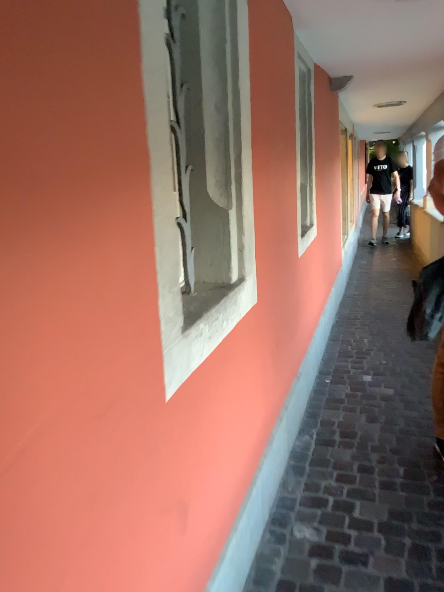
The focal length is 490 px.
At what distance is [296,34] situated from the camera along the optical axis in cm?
264

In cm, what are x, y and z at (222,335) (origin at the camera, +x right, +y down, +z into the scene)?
(0, 14, 155)

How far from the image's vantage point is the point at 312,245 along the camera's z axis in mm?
3426

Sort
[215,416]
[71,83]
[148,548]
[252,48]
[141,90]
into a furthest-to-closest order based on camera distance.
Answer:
[252,48] → [215,416] → [148,548] → [141,90] → [71,83]

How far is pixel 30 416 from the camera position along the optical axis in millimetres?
662

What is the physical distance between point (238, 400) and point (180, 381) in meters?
0.54

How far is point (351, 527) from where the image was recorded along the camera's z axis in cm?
188

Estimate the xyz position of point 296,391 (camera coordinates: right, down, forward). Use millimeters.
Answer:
(419, 566, 2748)

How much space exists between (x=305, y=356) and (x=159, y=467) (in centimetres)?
209

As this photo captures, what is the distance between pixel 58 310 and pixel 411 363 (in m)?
3.17

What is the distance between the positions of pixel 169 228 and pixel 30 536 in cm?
63

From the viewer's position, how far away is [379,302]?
492cm

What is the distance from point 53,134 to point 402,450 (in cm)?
224

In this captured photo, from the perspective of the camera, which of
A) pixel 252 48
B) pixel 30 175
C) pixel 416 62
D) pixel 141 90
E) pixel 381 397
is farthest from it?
pixel 416 62

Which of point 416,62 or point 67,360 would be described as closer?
point 67,360

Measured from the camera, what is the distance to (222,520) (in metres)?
1.50

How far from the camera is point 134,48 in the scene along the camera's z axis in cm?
90

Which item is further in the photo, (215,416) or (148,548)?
(215,416)

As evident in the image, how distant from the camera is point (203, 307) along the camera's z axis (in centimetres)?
144

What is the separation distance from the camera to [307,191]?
3.37 metres

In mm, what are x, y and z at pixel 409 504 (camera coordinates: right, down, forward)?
(761, 867, 1986)

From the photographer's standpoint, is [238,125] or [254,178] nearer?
[238,125]

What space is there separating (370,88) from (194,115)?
10.5 feet
